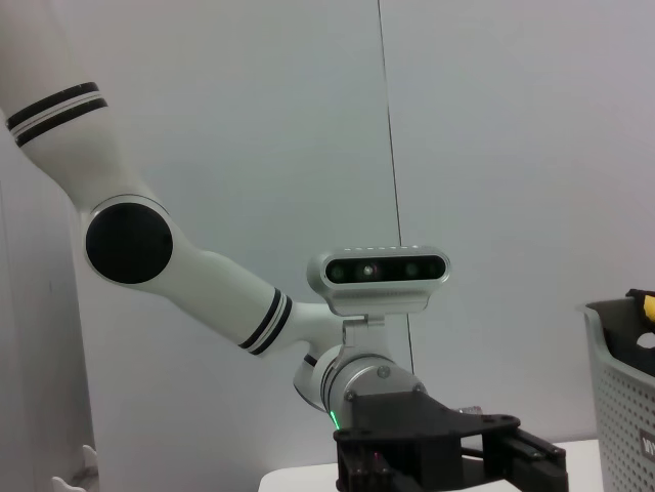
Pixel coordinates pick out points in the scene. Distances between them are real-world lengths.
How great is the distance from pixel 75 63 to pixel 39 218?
2.171 m

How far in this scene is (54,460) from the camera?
241.0 cm

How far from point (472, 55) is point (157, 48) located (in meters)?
0.375

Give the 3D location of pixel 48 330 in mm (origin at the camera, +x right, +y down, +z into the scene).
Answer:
(-1107, 321, 2424)

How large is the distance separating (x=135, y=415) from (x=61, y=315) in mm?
1954

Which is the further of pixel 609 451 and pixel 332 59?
pixel 332 59

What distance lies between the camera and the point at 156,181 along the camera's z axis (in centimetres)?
73.5

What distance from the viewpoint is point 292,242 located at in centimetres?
75.2

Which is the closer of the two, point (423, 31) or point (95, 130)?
point (95, 130)

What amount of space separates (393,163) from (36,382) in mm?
2068

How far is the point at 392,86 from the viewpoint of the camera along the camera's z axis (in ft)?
2.466

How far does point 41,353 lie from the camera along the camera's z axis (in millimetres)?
2376

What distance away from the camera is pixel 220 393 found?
2.484ft

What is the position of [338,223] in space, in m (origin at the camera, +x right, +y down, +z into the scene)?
(0.005, -0.029, 0.755)

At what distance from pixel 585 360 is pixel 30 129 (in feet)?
2.185

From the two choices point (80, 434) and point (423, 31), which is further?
point (80, 434)

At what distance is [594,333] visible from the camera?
23.41 inches

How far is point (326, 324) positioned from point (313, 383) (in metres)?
0.048

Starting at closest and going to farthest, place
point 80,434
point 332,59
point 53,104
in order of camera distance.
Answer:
point 53,104 → point 332,59 → point 80,434

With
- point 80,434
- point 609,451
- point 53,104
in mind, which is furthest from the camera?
point 80,434

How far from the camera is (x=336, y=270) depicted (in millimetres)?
404

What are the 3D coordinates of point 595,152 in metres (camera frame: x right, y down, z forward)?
(0.322, -0.118, 0.773)

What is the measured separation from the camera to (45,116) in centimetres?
43.2
